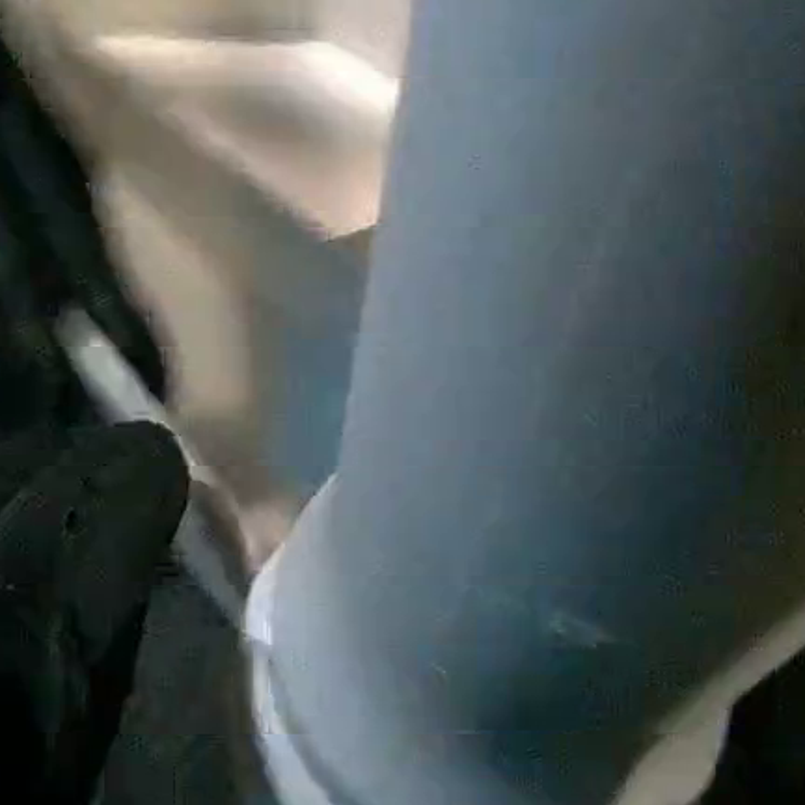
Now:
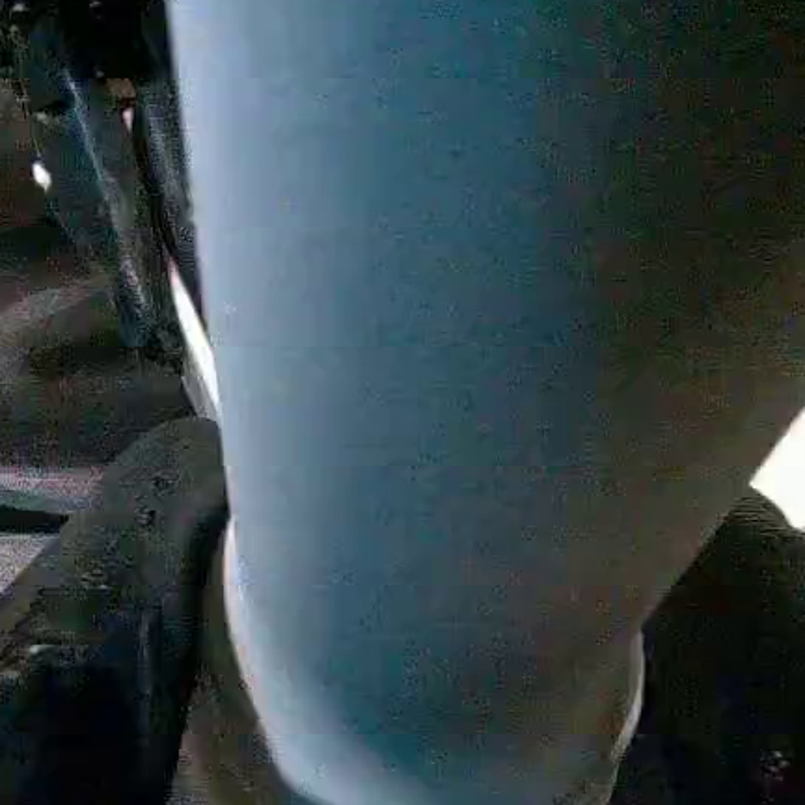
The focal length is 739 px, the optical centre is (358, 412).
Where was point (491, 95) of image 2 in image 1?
moved
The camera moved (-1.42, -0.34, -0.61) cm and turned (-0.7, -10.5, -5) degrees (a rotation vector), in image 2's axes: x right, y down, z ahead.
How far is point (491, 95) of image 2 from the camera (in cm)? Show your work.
Same point in image 1: it moved, so can't triangulate
Depth: about 3.4 cm
